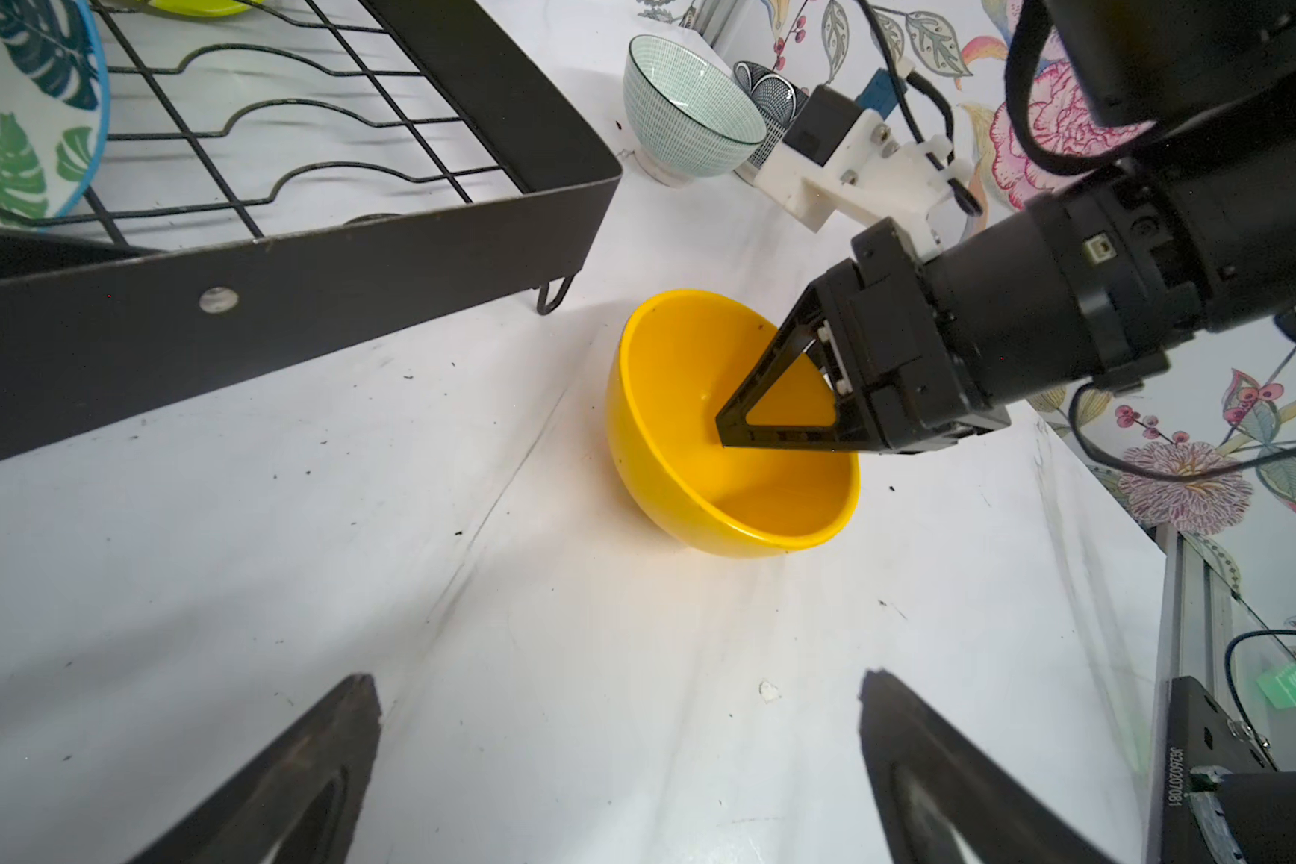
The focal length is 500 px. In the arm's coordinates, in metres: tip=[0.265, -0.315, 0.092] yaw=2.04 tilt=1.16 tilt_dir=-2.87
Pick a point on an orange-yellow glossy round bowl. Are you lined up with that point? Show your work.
Orange-yellow glossy round bowl: at (729, 492)
Spot straight below the gripper: (502, 758)
Error right in the image: about 0.092 m
Error up in the image: about 0.101 m
Image right, in the arm's axes = (cos(yaw), sin(yaw)) = (cos(2.04), sin(2.04)) = (-0.452, 0.892)
Image up, in the arm's axes = (-sin(yaw), cos(yaw)) = (-0.892, -0.452)
Move = error right * image right + error up * image up = 0.092 * (-0.452, 0.892) + 0.101 * (-0.892, -0.452) = (-0.132, 0.036) m
New position = tip + move = (0.265, -0.315) + (-0.132, 0.036) = (0.133, -0.279) m
Distance to move = sqrt((-0.132)^2 + 0.036^2) = 0.137 m
Lined up (within 0.02 m)? 0.137 >= 0.02, so no
